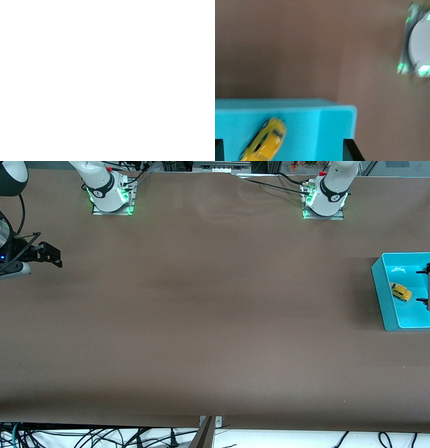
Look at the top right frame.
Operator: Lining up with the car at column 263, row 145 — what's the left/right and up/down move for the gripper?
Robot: Move the gripper 46 millimetres left and 88 millimetres down.
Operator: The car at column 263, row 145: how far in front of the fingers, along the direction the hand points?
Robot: The car at column 263, row 145 is 173 millimetres ahead.
